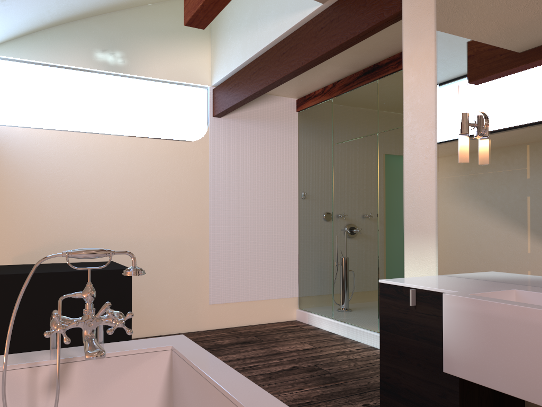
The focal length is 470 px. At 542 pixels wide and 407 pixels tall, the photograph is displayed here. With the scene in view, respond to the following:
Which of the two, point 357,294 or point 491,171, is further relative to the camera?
point 357,294

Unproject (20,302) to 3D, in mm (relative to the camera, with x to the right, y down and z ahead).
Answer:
(-1623, 522, 3043)

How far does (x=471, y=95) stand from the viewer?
79.9 inches

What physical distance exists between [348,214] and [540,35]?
281 cm

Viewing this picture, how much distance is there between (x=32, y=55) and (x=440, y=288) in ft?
13.1

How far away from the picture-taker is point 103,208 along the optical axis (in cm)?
434

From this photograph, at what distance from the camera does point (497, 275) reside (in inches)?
75.1

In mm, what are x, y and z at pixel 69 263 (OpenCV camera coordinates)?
(-596, 120, 1383)

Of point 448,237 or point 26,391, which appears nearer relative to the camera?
point 26,391

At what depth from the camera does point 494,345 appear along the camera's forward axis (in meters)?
1.43

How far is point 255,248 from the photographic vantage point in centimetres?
507

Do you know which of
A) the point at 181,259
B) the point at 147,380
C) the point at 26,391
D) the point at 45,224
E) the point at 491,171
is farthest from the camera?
the point at 181,259

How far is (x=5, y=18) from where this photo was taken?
3.59 meters

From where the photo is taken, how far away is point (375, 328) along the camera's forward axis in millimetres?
4178

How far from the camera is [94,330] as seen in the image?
1.41m

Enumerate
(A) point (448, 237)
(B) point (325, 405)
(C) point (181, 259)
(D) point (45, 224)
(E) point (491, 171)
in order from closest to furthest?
(E) point (491, 171), (A) point (448, 237), (B) point (325, 405), (D) point (45, 224), (C) point (181, 259)

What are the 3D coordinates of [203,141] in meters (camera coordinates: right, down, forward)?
(-0.69, -0.83, 4.81)

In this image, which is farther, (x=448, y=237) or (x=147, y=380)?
(x=448, y=237)

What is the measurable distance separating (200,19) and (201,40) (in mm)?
2852

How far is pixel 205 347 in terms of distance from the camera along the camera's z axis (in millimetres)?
4164

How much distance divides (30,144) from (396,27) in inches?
125

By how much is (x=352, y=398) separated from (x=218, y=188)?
104 inches

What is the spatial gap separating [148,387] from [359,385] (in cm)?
194
